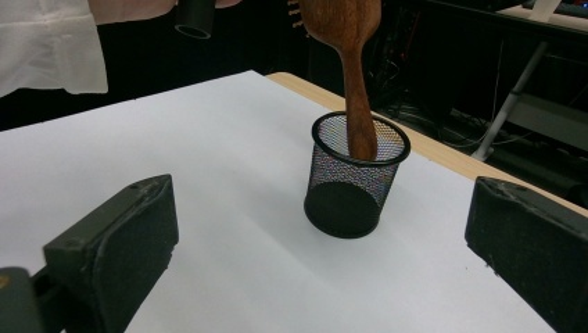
Roughly how much farther back than the spot at pixel (133, 249) is the cup at (354, 188)? Tell me briefly. Looks like 19.7 cm.
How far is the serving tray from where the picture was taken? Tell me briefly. The camera can't see the serving tray from here.
